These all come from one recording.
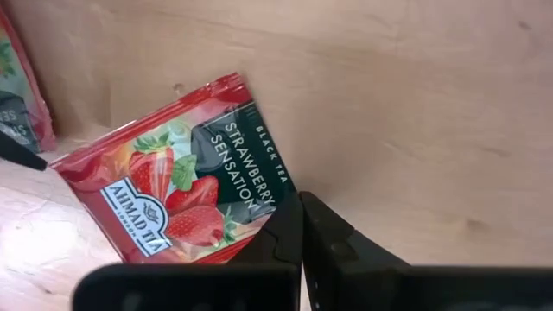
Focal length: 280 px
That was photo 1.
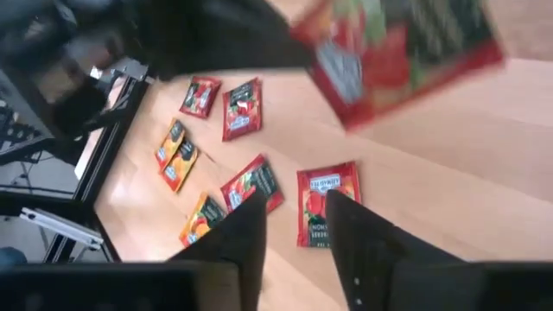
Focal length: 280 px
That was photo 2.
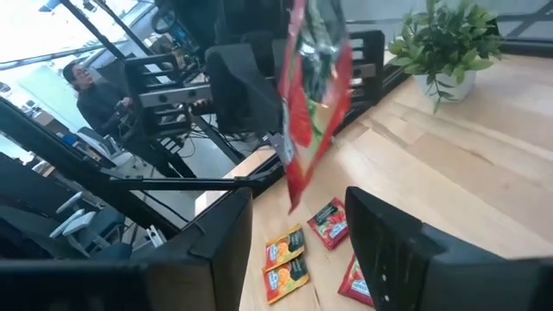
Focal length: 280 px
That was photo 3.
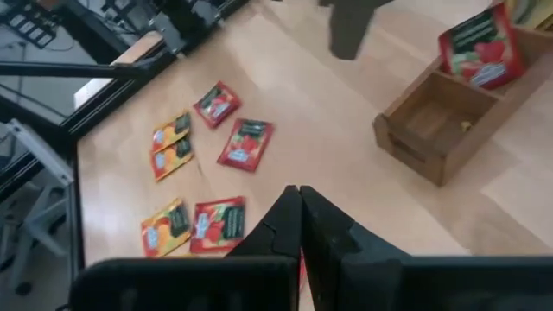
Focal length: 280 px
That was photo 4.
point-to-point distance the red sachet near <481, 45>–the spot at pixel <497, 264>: 306 mm.
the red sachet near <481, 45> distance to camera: 264 mm.
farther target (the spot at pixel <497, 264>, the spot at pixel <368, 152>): The spot at pixel <368, 152>.
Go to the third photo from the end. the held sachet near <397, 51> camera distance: 121 mm.
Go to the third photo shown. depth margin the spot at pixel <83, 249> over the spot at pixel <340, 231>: 1584 mm.
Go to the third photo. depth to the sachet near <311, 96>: 84 mm.
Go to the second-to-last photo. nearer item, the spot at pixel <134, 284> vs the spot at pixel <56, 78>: The spot at pixel <134, 284>.
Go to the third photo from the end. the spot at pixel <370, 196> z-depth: 245 mm.
